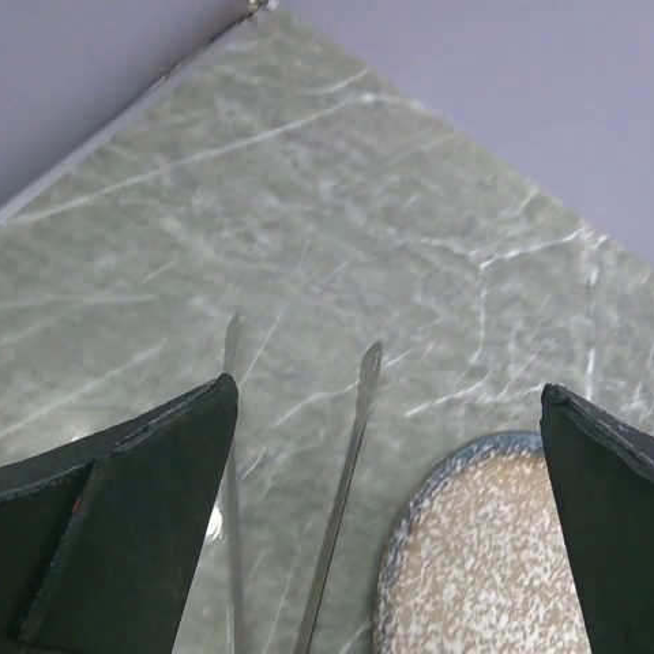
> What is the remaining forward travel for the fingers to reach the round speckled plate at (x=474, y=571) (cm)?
2.8 centimetres or so.
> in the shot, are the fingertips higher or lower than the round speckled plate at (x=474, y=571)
The fingertips are higher in the shot.
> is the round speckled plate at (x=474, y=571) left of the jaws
No.
